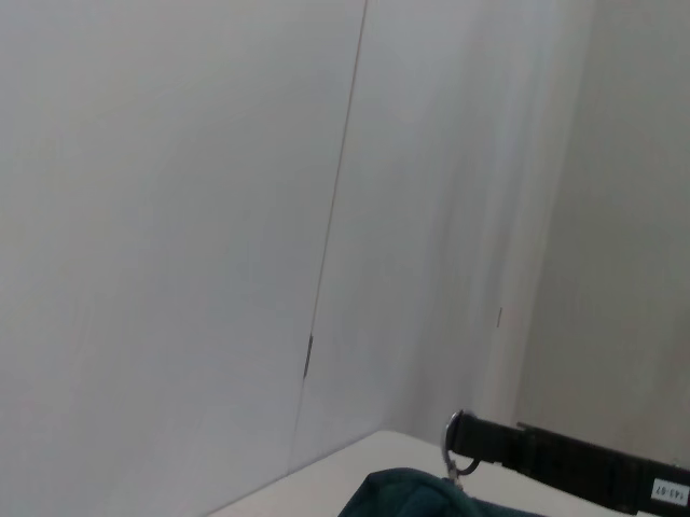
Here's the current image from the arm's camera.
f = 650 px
Query: Work out how far pixel [99, 131] is from the camera's viewpoint. I need it in cm. Format: JSON
Result: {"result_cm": 37.8}
Query: Can you tell how far pixel [95, 24] is from the camera, in cm? Format: JSON
Result: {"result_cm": 36.2}
Query: Checking: how far is pixel [505, 165] from my camera right now, in cm? Format: JSON
Result: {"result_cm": 110.1}
Query: what depth is pixel [536, 235] at
I need it in cm. Format: JSON
Result: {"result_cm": 140.8}
Query: Please estimate how far pixel [536, 235] lies from pixel [143, 73]. I need it in cm. Format: JSON
Result: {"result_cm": 114.7}
